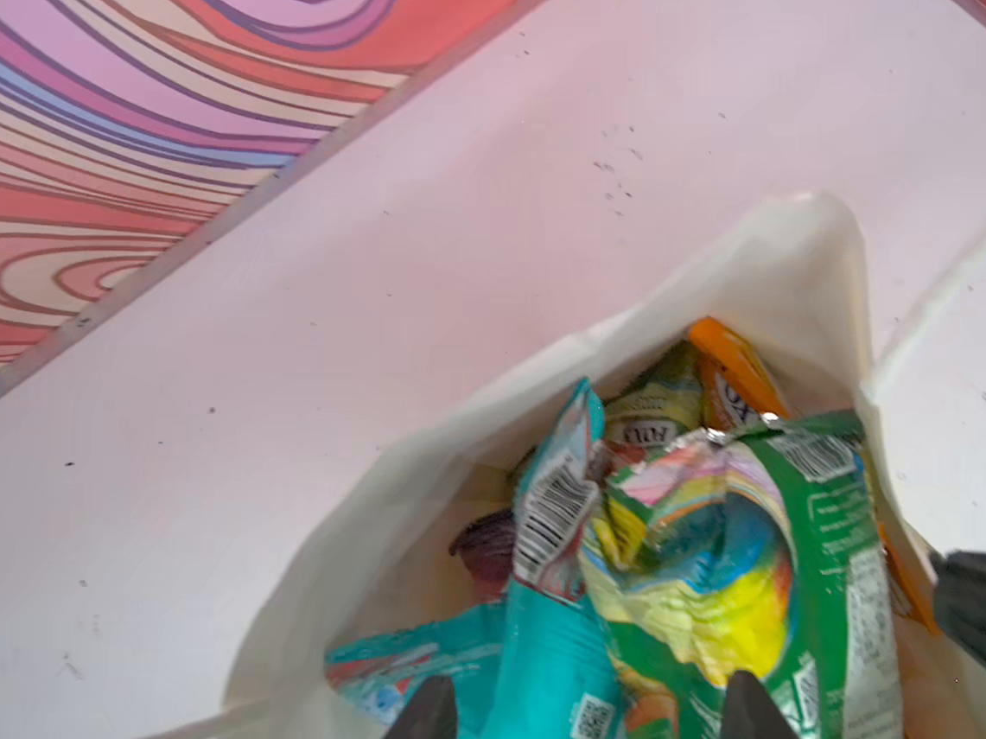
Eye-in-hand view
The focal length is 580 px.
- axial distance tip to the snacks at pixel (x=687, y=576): 4.9cm
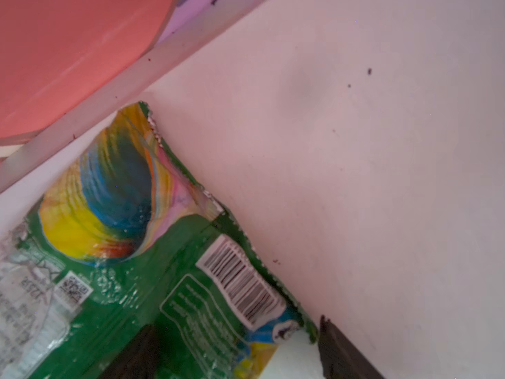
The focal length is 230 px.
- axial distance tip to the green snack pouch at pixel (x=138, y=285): 0.5cm
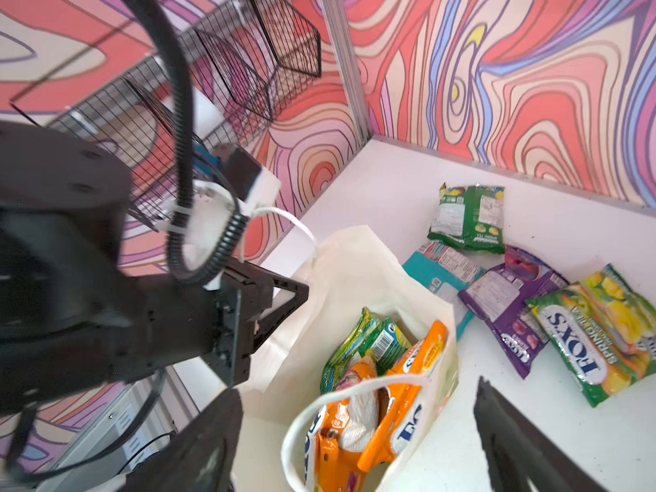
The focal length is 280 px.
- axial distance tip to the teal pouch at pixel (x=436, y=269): 34.8cm
